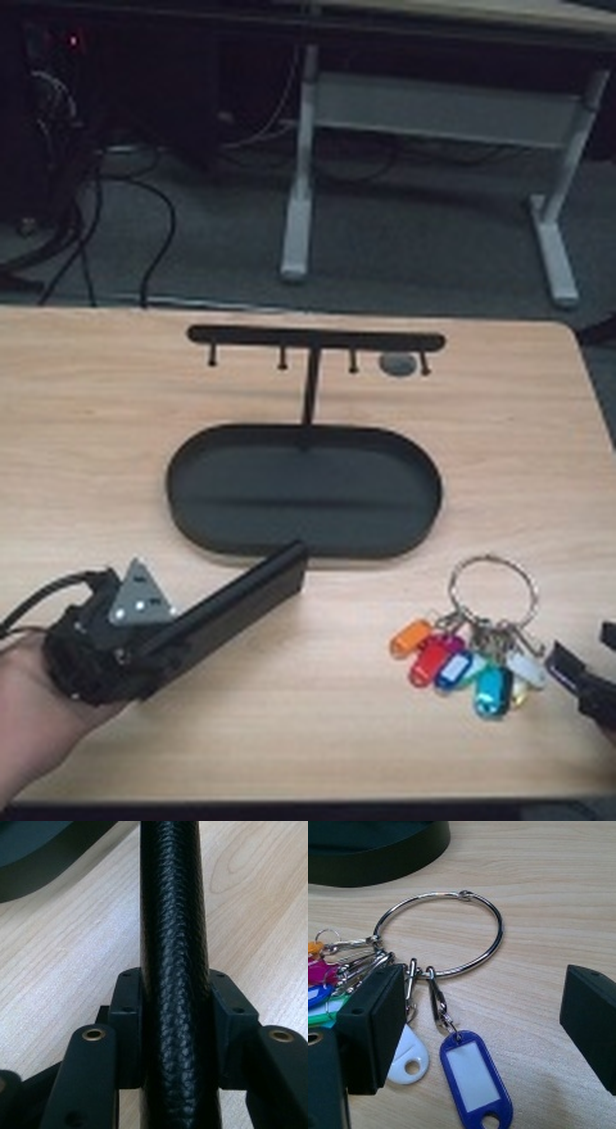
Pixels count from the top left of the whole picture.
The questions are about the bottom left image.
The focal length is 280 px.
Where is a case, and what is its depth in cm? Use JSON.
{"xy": [173, 917], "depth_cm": 9.1}
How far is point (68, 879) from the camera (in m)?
0.197
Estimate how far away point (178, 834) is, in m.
0.103
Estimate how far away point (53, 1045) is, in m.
0.161
